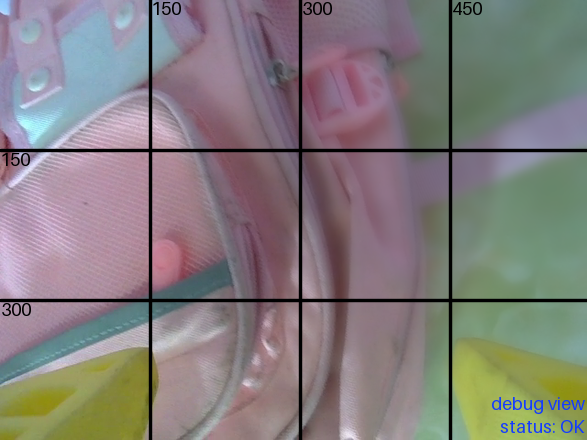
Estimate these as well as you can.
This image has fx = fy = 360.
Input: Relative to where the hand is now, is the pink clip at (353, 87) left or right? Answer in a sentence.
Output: From the hand's current position, the pink clip at (353, 87) is to the right.
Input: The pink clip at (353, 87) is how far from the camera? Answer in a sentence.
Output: By my estimate, the pink clip at (353, 87) is 15.6 centimeters from the camera.
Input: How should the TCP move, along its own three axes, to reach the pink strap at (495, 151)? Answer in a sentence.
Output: My fingers reach the pink strap at (495, 151) once I move 10.4 centimeters right, 2.7 centimeters up and 11.7 centimeters forward.
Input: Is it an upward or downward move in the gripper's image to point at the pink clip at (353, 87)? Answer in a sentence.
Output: To be aimed dead at the pink clip at (353, 87), I should move in my camera view up.
